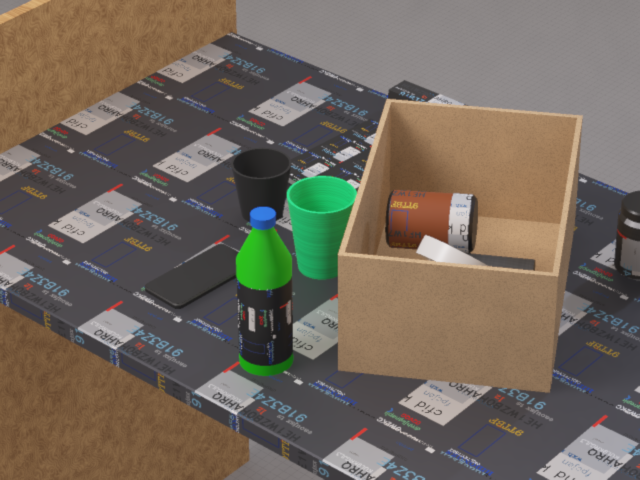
Is the bottle at [264, 298] further away from the camera than the point at [412, 95]?

no

Range to the cup at [319, 222] in metres? Just the number.

2.67

From the bottle at [264, 298], how far is the can at [431, 219] in metres? Just the number.

0.26

How far is it from the point at [455, 126] over to the cup at [319, 222] in metres? Just the number.

0.25

